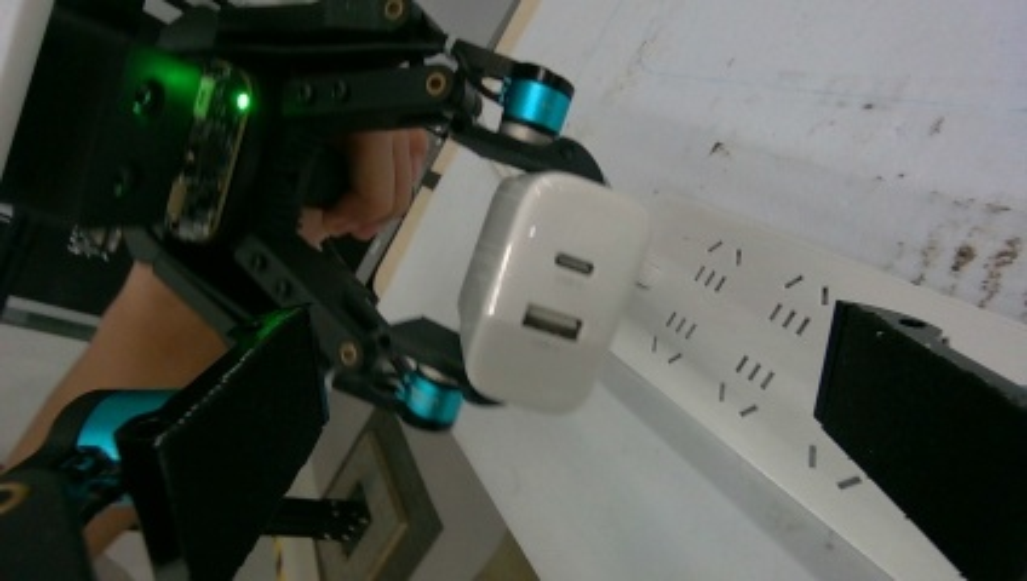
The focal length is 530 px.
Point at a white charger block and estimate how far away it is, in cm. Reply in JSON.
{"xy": [553, 267], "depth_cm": 10.1}
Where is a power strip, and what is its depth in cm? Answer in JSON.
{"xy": [723, 337], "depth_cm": 22.8}
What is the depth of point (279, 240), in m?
0.15
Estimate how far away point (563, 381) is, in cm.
11.0
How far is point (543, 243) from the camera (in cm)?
10.1
